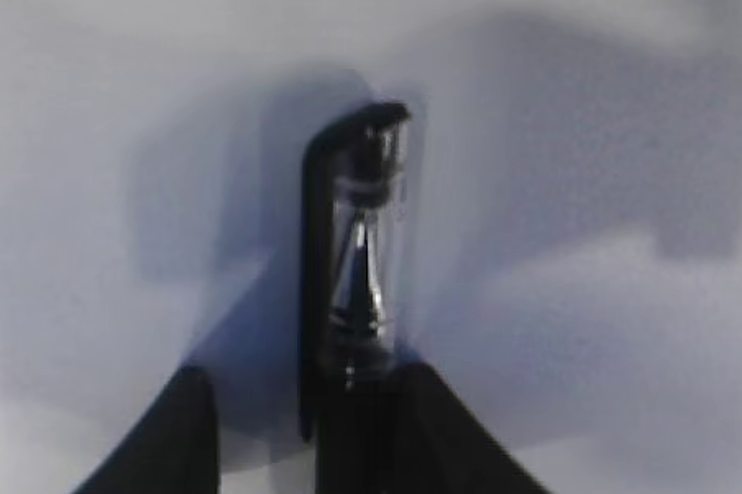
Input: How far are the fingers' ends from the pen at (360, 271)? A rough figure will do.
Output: About 0.03 m
